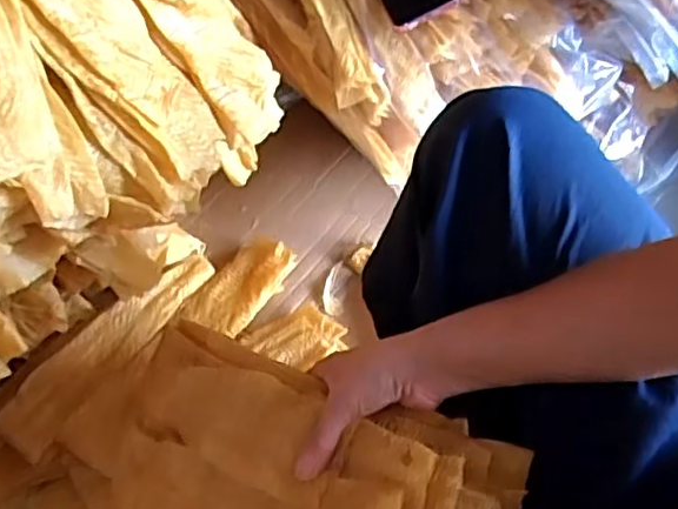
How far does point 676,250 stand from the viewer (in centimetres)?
38.6

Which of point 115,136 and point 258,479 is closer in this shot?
point 258,479

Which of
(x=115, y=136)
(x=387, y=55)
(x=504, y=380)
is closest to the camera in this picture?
(x=504, y=380)

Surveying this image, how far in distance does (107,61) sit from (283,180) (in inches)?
14.73

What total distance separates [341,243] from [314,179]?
0.098 m

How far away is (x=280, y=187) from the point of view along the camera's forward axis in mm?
917

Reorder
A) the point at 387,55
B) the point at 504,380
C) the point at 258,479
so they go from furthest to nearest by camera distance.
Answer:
the point at 387,55, the point at 258,479, the point at 504,380

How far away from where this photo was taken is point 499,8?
32.23 inches

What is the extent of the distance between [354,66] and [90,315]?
0.406 metres

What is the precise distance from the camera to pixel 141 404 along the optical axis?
1.994 ft

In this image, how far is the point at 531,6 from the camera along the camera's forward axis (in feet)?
2.770

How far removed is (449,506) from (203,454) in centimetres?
18.9

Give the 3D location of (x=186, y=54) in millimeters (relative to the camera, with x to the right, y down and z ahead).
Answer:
(-130, -171, 617)

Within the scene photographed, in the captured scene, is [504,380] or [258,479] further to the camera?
[258,479]

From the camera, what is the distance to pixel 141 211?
21.54 inches

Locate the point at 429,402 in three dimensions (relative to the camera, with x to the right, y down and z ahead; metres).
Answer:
(0.062, 0.101, 0.490)

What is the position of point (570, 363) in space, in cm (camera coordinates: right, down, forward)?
(13.6, 6.4, 42.0)

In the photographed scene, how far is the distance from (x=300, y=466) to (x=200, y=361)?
134mm

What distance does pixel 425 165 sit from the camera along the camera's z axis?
51.8 cm

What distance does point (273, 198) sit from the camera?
36.12 inches

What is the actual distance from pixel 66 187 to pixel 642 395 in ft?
1.359

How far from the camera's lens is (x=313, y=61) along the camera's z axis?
2.683 ft

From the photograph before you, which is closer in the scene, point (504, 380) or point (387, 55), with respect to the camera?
point (504, 380)
